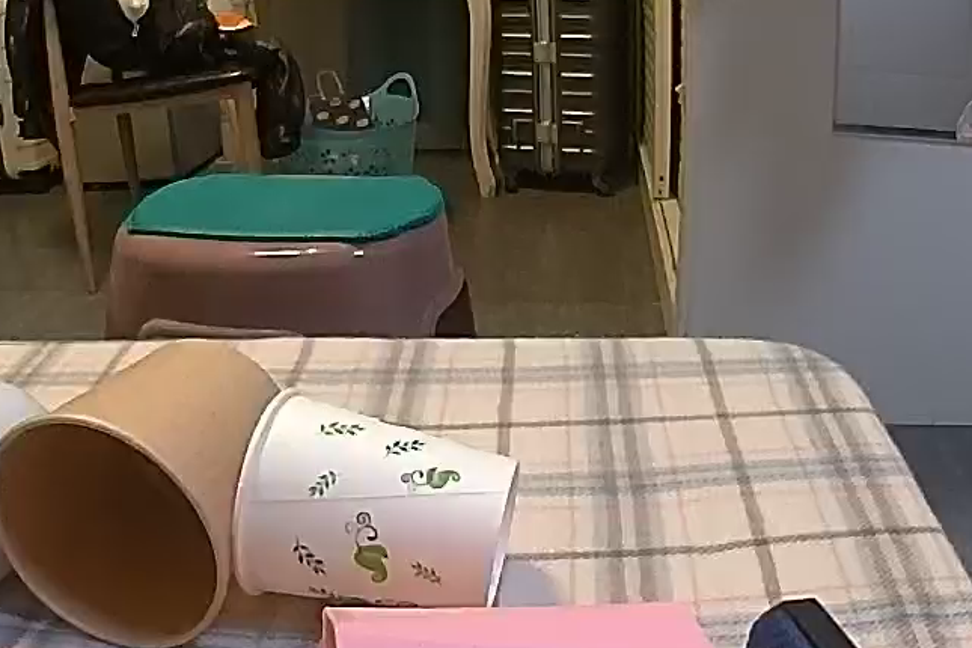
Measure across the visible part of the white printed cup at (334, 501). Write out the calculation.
Real span: about 8.4 cm
Endpoints: (238, 487), (508, 528)
Span in the image = sqrt((508 - 238)^2 + (528 - 487)^2) = 273 px
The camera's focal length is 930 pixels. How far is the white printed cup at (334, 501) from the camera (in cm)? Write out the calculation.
Depth = focal length * real span / span in the image = 930 * 8.4 / 273 = 28.6 cm
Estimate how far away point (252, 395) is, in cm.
32.8
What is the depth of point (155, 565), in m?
0.33
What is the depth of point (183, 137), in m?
2.79
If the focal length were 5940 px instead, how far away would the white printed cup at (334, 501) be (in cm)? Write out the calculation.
Depth = focal length * real span / span in the image = 5940 * 8.4 / 273 = 182.8 cm
